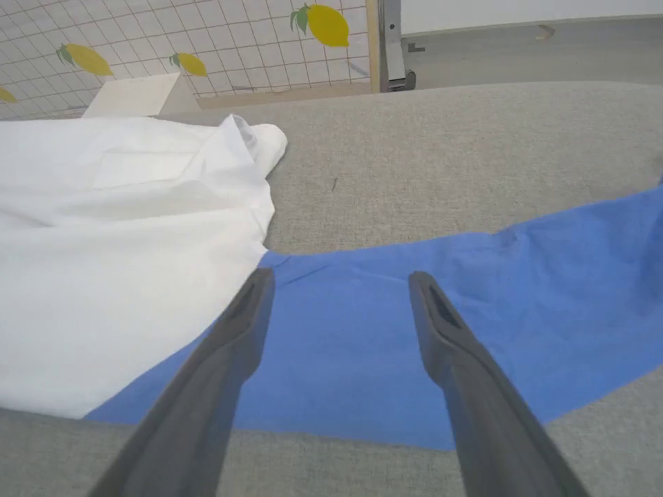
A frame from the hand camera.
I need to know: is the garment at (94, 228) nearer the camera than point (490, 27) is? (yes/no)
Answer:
yes
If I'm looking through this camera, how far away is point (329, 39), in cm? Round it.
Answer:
That's 72 centimeters.
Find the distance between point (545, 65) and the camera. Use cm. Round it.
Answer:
Looks like 84 centimeters.
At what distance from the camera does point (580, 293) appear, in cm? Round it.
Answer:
I'd say 19 centimeters.
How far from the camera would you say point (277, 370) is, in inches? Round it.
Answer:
8 inches from the camera.
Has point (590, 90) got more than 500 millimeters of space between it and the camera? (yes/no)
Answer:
no
